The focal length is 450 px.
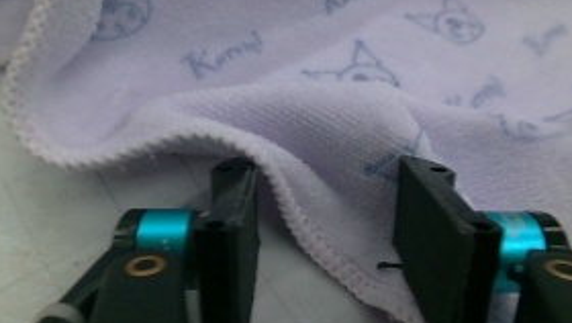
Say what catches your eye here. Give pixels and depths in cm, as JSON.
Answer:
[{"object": "stitched hem", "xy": [313, 234], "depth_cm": 9.3}]

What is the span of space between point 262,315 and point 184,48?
0.071 m

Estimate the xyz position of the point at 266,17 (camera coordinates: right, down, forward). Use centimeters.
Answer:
(-0.6, -4.3, 13.3)

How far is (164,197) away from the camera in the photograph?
94 millimetres

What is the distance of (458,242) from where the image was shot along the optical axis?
7.2 centimetres

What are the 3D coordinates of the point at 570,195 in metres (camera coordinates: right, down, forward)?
(0.075, 0.009, 0.116)

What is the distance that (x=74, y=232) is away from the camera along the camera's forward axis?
0.104 meters

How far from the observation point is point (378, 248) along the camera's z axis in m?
0.096

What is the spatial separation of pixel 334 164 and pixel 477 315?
0.042 m

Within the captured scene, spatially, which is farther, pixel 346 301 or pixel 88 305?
pixel 346 301

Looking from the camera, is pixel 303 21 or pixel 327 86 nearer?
pixel 327 86

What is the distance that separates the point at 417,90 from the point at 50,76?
0.318ft

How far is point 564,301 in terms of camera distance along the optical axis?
0.199ft

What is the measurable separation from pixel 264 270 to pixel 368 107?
0.045 meters

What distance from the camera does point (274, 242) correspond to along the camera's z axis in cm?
9.3

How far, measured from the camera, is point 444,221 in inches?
3.02

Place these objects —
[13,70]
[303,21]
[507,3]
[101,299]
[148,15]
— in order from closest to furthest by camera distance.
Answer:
1. [101,299]
2. [13,70]
3. [148,15]
4. [303,21]
5. [507,3]

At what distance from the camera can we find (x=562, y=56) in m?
0.165
